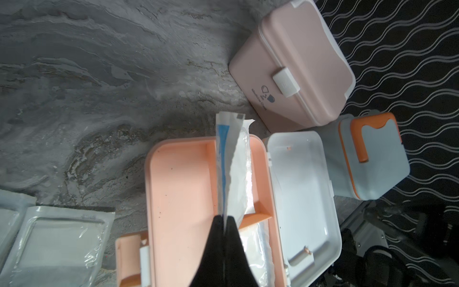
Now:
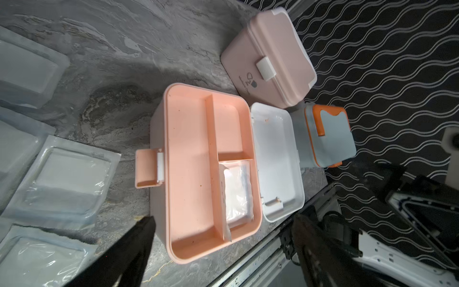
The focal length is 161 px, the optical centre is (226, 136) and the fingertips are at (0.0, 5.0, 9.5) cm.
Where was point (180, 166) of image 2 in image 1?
[176, 244]
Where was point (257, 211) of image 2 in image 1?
[280, 285]
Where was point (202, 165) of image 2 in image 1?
[205, 234]
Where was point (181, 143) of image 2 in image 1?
[175, 213]
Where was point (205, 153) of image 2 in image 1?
[209, 217]
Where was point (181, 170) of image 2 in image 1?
[177, 250]
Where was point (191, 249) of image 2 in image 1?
out of view
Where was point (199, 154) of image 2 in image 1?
[202, 220]
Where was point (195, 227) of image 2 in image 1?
out of view
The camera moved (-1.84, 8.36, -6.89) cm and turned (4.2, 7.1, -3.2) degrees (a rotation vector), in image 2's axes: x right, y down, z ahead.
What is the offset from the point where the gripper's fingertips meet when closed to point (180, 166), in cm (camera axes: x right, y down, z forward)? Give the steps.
Match in image 1: (176, 244)
Lens distortion: small
Corrected for the turn = (176, 244) rotated by (-4.2, -7.1, 3.2) degrees = (142, 264)
Disparity in y = 264 - 166 = 98 px
Pixels from centre = 264 - 136 = 128 px
Depth = (focal length × move down - pixels from centre × move ahead) / disparity = (161 × 8.36 - 128 × (-6.89)) / 98 = (1345.96 - (-881.92)) / 98 = 2227.88 / 98 = 22.7 cm
Right of the camera ≈ -6.5 cm
Down from the camera ≈ 4.0 cm
Offset = (right, down, depth) - fingertips = (-6.5, 4.0, 22.7) - (0.0, 5.0, 9.5) = (-6.5, -1.0, 13.2) cm
If I closed now, would that point be between the fingertips? no
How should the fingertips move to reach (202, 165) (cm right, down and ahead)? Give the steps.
Match in image 1: (205, 234)
Lens distortion: small
Corrected for the turn = (205, 234) rotated by (-4.2, -7.1, 3.2) degrees = (176, 252)
Disparity in y = 252 - 165 = 87 px
Pixels from centre = 252 - 136 = 116 px
Depth = (focal length × move down - pixels from centre × move ahead) / disparity = (161 × 8.36 - 116 × (-6.89)) / 87 = (1345.96 - (-799.24)) / 87 = 2145.2 / 87 = 24.7 cm
Right of the camera ≈ -3.6 cm
Down from the camera ≈ 4.1 cm
Offset = (right, down, depth) - fingertips = (-3.6, 4.1, 24.7) - (0.0, 5.0, 9.5) = (-3.6, -0.9, 15.2) cm
If I closed now, would that point be between the fingertips? no
